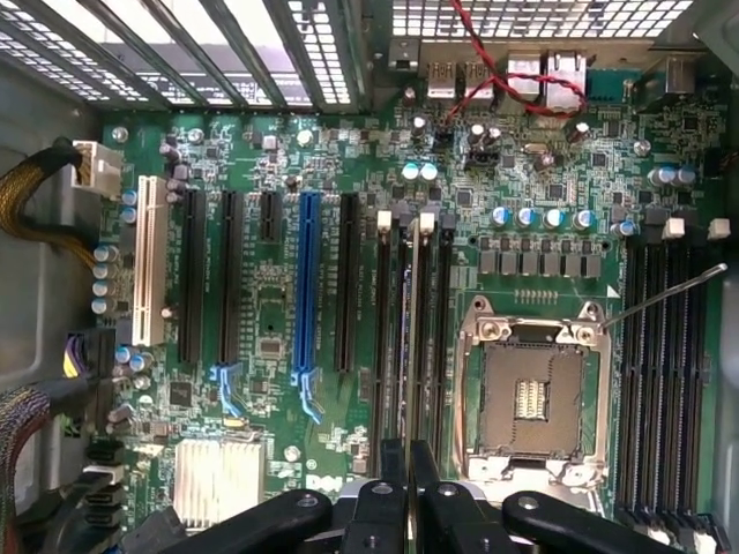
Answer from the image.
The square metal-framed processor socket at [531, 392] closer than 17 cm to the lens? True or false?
False.
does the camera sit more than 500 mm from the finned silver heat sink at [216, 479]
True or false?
False.
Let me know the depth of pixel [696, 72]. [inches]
Around 8.3 in.
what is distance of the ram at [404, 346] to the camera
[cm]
Around 23.3 cm.
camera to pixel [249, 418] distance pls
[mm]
Around 241 mm.
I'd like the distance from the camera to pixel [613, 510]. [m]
Around 0.229 m.
